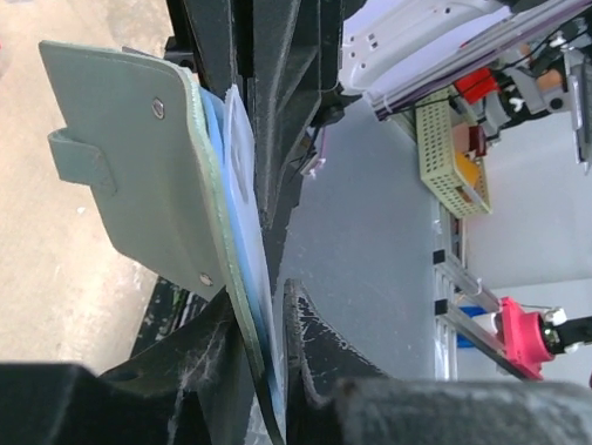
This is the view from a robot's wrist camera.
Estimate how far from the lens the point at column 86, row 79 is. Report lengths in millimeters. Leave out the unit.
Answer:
110
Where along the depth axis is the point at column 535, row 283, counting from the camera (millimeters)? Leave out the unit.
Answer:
2660
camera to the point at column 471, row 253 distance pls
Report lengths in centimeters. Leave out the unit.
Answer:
308.5
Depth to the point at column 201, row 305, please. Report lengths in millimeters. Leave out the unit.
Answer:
481
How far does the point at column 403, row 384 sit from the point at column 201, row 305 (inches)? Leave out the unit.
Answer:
18.4
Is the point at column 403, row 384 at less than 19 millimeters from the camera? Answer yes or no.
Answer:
no
